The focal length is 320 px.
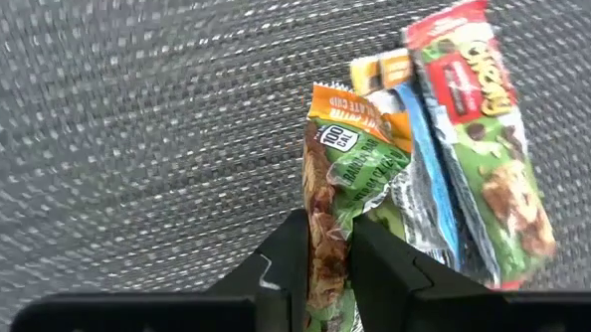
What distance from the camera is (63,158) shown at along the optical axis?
0.438 ft

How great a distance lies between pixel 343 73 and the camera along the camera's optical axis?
142 millimetres

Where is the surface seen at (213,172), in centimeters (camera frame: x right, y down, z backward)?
(-3.6, 0.3, -14.1)

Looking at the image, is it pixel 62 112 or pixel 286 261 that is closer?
pixel 286 261

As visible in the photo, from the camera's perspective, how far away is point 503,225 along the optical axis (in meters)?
0.14

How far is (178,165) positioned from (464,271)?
14.0cm

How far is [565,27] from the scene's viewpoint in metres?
0.15

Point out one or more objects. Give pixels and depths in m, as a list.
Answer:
- green-and-orange granola bar [347, 180]: 0.095 m
- blue-wrapped bar [425, 165]: 0.142 m
- red-and-green bar [485, 134]: 0.136 m

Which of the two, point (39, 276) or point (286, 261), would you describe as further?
point (39, 276)

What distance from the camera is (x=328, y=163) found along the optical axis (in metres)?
0.10

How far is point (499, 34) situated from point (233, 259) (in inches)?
6.39

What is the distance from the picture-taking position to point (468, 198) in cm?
14.1

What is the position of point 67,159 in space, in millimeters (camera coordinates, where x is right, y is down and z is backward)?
(-95, -3, -134)

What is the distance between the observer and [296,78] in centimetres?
14.0

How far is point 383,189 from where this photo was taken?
0.315 ft

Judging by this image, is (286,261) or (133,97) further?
(133,97)

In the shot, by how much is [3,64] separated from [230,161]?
96 mm

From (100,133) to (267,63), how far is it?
0.08 metres
